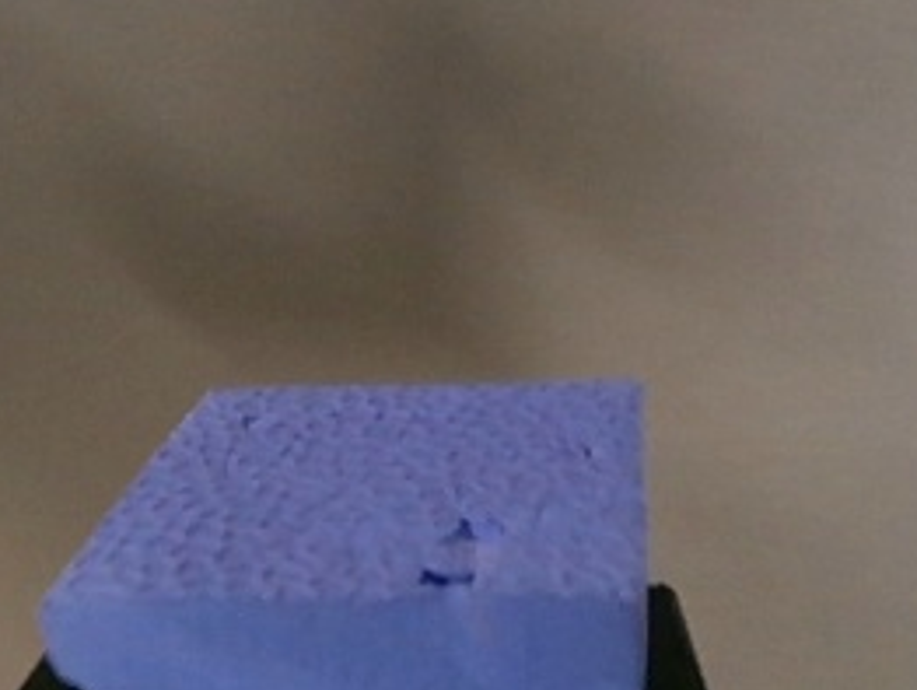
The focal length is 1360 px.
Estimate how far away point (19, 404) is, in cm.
33.0
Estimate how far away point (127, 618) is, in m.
0.13
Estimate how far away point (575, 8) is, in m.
0.28
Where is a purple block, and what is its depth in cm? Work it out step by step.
Position in the image: (348, 625)
Edge pixels: (71, 682), (638, 682)
Apparent size = 638 - 71 = 567 px
Actual size: about 5.5 cm
Distance from the camera = focal length * actual size / apparent size = 1360 * 5.5 / 567 = 13.2 cm
